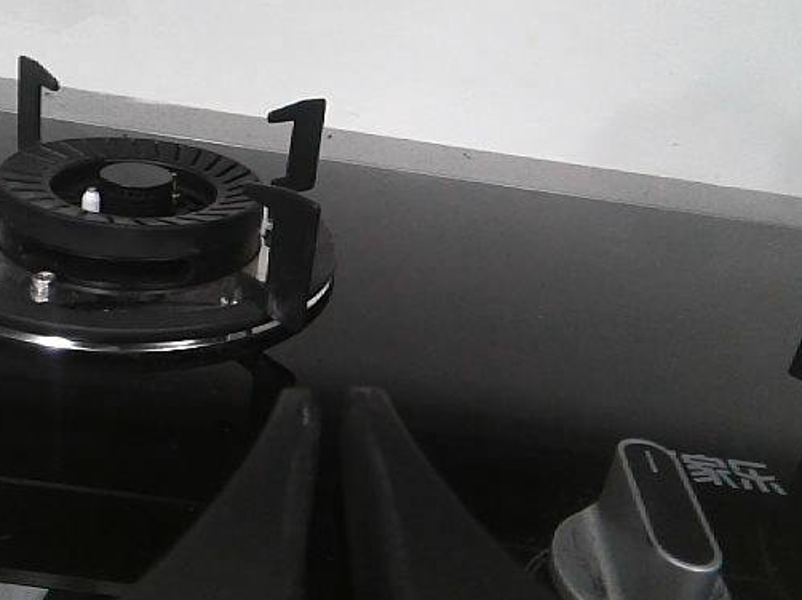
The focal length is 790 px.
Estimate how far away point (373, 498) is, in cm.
8.3
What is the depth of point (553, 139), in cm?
59.8
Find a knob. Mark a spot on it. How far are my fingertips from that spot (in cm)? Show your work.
Where the fingertips would meet: at (332, 445), depth ≈ 11.6 cm
Knob: at (654, 509), depth ≈ 18.0 cm
Ahead = object depth − fingertip depth = 18.0 − 11.6 = 6.4 cm
Right of the fingertips ≈ 7.3 cm
Down from the fingertips ≈ 3.2 cm
Straight-line distance = √(ahead² + right² + down²) = √(6.4² + 7.3² + 3.2²) = 10.2 cm
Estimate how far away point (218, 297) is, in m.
0.303
